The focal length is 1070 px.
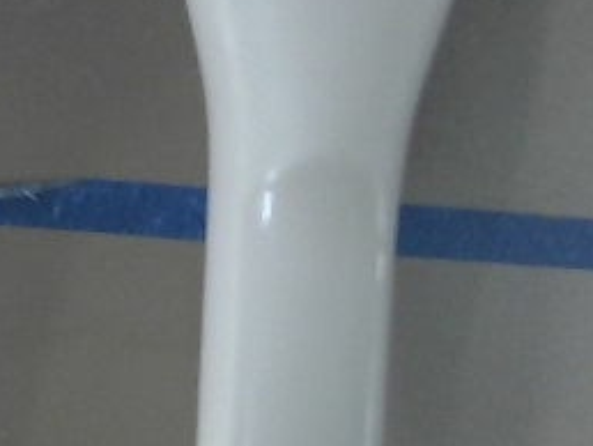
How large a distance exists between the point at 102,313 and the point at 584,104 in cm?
9.2

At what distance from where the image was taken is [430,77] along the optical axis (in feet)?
0.613

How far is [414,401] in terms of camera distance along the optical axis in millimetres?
209

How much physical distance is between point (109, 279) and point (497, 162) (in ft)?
0.234

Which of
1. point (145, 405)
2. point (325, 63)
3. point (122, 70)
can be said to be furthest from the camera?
point (145, 405)

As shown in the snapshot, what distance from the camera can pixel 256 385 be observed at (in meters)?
0.163

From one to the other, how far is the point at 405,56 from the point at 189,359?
70 mm

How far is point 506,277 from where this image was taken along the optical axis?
0.667 feet

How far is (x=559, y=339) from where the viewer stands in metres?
0.211

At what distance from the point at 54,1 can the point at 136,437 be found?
83 millimetres

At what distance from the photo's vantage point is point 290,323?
16.4cm

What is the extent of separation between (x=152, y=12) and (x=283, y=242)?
4.4cm

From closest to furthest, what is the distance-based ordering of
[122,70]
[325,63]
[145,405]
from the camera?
1. [325,63]
2. [122,70]
3. [145,405]

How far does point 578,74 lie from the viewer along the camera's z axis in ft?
0.631

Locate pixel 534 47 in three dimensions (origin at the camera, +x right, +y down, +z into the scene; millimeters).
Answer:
(39, -29, 189)

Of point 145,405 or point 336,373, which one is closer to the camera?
point 336,373

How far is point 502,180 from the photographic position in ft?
0.644

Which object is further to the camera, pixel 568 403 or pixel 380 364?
pixel 568 403

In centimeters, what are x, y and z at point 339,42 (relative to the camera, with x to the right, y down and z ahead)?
(0.6, -2.5, 15.6)

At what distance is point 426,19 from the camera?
0.535ft

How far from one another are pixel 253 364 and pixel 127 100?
0.050 metres

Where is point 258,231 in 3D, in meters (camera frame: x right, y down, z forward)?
(-0.006, 0.001, 0.161)

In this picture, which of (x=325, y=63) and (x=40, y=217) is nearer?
(x=325, y=63)
